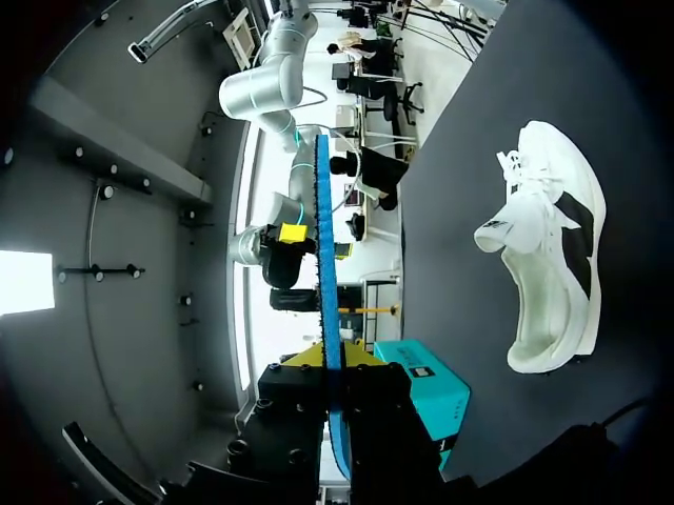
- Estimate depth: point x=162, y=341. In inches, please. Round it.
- 83 in
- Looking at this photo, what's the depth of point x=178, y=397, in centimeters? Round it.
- 215 cm
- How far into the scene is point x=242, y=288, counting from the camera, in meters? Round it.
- 3.08 m
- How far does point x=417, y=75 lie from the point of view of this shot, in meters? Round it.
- 2.13 m
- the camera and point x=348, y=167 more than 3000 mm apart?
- no
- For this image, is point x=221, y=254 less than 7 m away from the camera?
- yes
